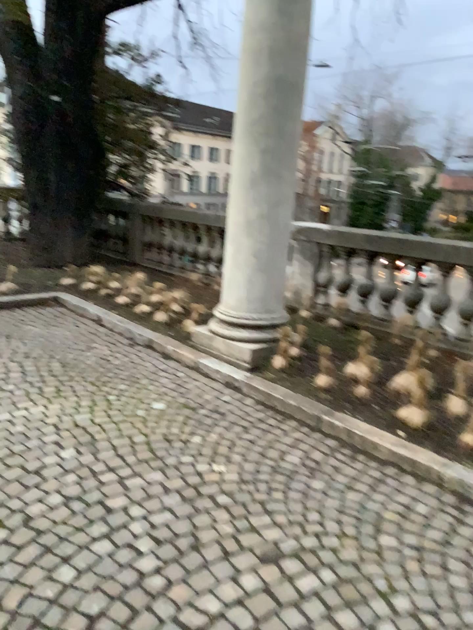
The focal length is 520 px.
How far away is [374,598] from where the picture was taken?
1.95m

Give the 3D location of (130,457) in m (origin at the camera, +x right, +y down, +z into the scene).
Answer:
(-0.56, 0.80, 2.79)

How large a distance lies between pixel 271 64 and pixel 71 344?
2.72 m

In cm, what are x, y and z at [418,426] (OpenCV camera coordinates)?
(115, 74, 328)

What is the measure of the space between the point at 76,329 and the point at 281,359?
1923 millimetres

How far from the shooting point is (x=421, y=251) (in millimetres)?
4629

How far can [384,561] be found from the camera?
2.19 m

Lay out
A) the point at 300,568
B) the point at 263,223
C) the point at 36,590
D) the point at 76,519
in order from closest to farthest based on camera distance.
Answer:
1. the point at 36,590
2. the point at 300,568
3. the point at 76,519
4. the point at 263,223

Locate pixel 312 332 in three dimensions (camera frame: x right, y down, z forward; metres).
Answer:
(0.68, 0.21, 4.57)

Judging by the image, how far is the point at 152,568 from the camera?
2.02 metres

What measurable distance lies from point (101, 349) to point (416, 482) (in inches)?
105

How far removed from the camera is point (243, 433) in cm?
321

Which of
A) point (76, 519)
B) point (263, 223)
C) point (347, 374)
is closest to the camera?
point (76, 519)

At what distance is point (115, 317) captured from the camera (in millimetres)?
4859

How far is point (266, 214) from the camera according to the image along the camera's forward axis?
13.0 feet

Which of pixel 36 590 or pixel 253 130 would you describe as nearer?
pixel 36 590

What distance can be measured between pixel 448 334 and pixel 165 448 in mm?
2809

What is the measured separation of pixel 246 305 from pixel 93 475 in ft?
6.49

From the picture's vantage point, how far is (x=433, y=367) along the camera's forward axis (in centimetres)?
422

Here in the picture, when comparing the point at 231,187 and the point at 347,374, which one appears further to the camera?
the point at 231,187

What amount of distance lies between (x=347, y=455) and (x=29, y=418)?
1900mm

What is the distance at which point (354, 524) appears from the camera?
244 centimetres

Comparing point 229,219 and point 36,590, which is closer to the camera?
point 36,590
